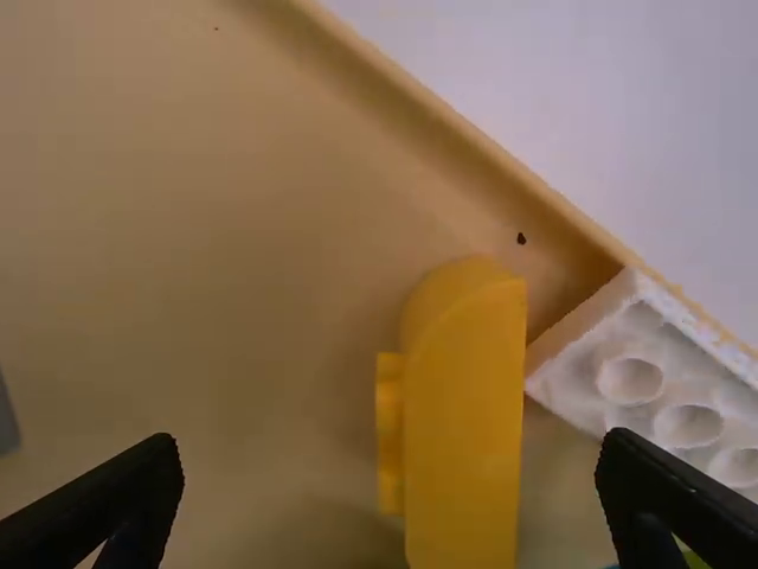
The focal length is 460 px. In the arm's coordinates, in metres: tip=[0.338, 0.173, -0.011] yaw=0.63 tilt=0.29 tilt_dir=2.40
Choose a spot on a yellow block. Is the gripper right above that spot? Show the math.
Yellow block: at (462, 428)
Going straight down, the gripper lands at: (391, 457)
Offset right in the picture ≈ 0.013 m
Offset up in the picture ≈ 0.014 m
Picture right, in the arm's axes = (cos(yaw), sin(yaw)) = (cos(0.63), sin(0.63)) = (0.808, 0.589)
Picture up, in the arm's axes = (-sin(yaw), cos(yaw)) = (-0.589, 0.808)
Move = offset right × picture right + offset up × picture up = 0.013 × (0.808, 0.589) + 0.014 × (-0.589, 0.808) = (0.002, 0.019) m
Target = tip + move = (0.338, 0.173) + (0.002, 0.019) = (0.340, 0.192) m
Length of the move = √(0.002² + 0.019²) = 0.019 m
Lined up (within 0.02 m)? 0.019 < 0.02, so yes
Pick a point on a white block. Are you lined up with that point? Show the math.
White block: at (640, 344)
Going straight down, the gripper lands at: (391, 457)
Offset right in the picture ≈ 0.050 m
Offset up in the picture ≈ 0.024 m
Picture right, in the arm's axes = (cos(yaw), sin(yaw)) = (cos(0.63), sin(0.63)) = (0.808, 0.589)
Picture up, in the arm's axes = (-sin(yaw), cos(yaw)) = (-0.589, 0.808)
Move = offset right × picture right + offset up × picture up = 0.050 × (0.808, 0.589) + 0.024 × (-0.589, 0.808) = (0.026, 0.049) m
Target = tip + move = (0.338, 0.173) + (0.026, 0.049) = (0.364, 0.222) m
Length of the move = √(0.026² + 0.049²) = 0.055 m
Lined up (within 0.02 m)? 0.055 ≥ 0.02, so no
